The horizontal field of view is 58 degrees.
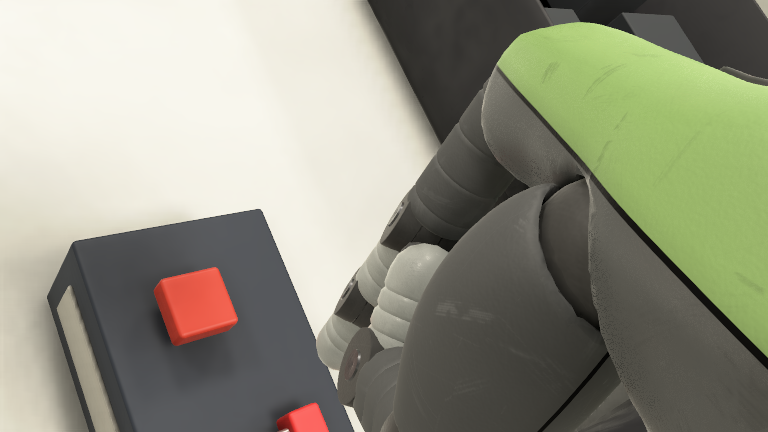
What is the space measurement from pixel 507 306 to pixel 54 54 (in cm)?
37.2

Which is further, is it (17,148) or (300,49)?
(300,49)

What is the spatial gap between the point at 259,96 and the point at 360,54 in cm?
10.9

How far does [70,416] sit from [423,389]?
0.26 m

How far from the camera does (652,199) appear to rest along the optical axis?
7.4cm

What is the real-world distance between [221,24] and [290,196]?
0.435 feet

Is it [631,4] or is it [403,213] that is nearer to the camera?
[403,213]

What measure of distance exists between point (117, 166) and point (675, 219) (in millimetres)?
352

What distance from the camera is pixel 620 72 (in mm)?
98

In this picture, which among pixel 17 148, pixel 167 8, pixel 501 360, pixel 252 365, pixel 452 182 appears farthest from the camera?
pixel 167 8

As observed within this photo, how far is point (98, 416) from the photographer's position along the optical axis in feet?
0.93

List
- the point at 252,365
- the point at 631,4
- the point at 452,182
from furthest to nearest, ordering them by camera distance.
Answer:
the point at 631,4
the point at 252,365
the point at 452,182

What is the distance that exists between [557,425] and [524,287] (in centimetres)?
2.2

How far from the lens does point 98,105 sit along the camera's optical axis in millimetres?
386

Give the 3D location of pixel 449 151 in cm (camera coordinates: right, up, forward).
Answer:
(1.4, 1.4, 14.8)

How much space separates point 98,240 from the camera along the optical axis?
0.940 ft

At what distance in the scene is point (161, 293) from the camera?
0.28m

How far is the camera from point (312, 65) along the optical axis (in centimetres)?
49.5

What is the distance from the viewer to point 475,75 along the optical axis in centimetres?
48.9

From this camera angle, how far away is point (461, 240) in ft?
0.33

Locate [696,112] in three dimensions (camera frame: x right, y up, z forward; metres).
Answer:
(0.035, 0.012, 0.077)

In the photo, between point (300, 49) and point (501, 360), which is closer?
point (501, 360)

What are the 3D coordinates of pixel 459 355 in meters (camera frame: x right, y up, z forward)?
(0.010, -0.019, 0.095)
